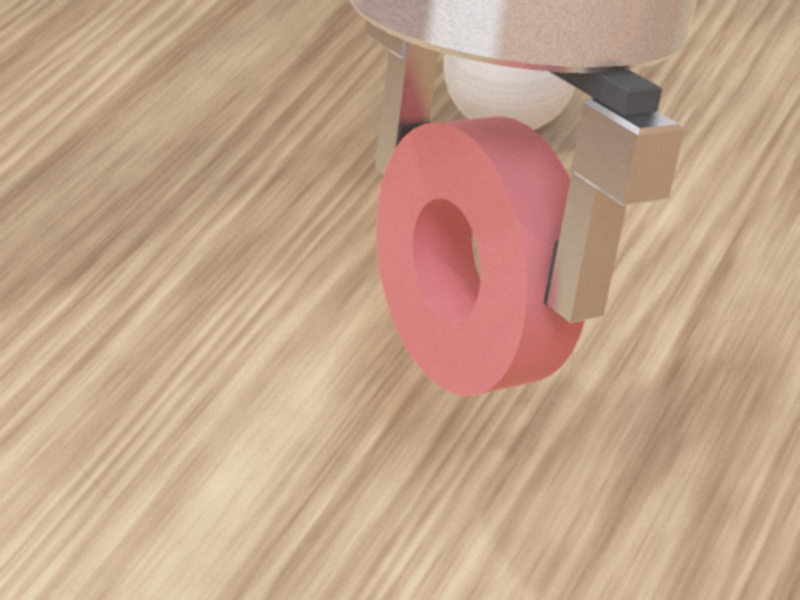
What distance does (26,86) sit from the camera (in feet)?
2.054

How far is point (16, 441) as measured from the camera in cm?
48.1

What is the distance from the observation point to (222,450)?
0.476 meters

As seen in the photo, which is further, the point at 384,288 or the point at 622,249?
the point at 622,249

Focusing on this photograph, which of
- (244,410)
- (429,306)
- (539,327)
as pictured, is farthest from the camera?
(244,410)

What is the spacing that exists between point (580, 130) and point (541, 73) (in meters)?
0.250

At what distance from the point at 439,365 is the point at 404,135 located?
63mm

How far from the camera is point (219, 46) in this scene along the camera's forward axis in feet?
2.116

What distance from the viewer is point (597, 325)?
1.689ft

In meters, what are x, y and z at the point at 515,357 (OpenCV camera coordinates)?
(0.028, 0.014, 0.345)

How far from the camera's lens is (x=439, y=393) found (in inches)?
19.40

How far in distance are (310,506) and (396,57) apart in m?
0.156

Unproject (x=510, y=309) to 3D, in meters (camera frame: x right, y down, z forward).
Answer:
(0.026, 0.002, 0.343)

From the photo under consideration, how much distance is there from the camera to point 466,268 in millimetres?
386

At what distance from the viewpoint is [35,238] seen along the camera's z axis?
554 mm

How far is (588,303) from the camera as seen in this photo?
33.1cm

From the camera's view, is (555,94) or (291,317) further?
(555,94)

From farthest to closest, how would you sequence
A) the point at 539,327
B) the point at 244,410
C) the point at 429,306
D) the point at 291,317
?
the point at 291,317 → the point at 244,410 → the point at 429,306 → the point at 539,327

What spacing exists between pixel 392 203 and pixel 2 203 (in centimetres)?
24.3

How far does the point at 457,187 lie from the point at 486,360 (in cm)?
4.4

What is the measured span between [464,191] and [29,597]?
19.3 cm

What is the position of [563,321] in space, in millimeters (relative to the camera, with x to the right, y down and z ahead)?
(40, 5, 346)
